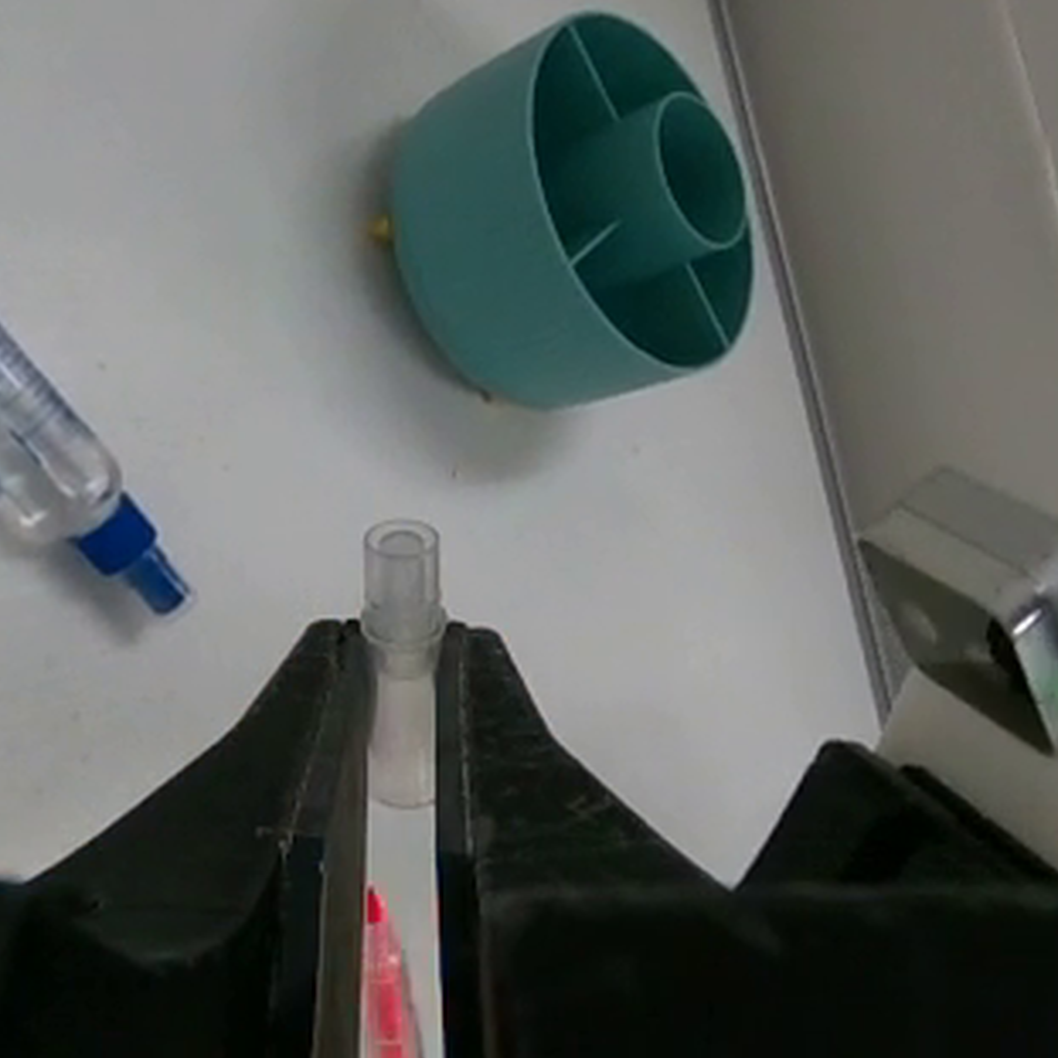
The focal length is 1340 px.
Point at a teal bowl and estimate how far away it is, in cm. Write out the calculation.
Position in the image: (566, 199)
Endpoints: (491, 61), (653, 384)
Apparent size = √((653 - 491)² + (384 - 61)²) = 361 px
Real size ≈ 13.7 cm
Depth = focal length × real size / apparent size = 1340 × 13.7 / 361 = 50.9 cm
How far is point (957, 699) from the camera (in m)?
0.26
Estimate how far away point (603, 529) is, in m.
0.62
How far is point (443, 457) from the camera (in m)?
0.55
